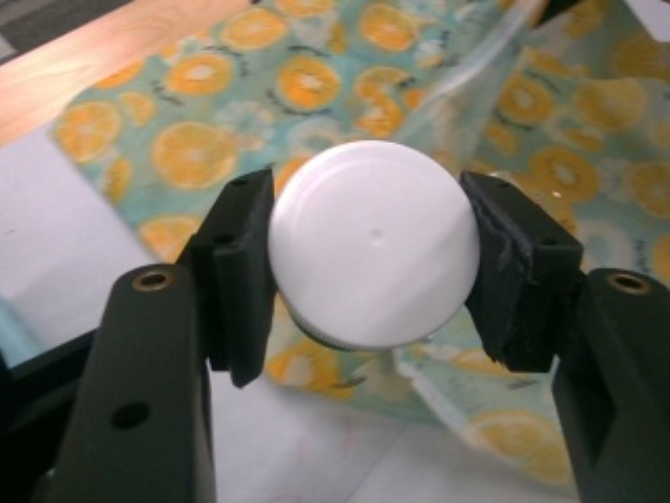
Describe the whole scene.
A black two-fingered gripper holds an object with a round white lid, seen from above. Beneath it is a shiny teal material printed with orange citrus slices, lying on a white surface. A strip of light wood is visible at the upper left.

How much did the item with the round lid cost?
The photo doesn't show a price, so I can't tell what it cost.

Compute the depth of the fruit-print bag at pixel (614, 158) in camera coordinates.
324 millimetres

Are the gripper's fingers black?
Yes, the gripper's fingers are black.

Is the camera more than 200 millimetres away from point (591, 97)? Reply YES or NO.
YES

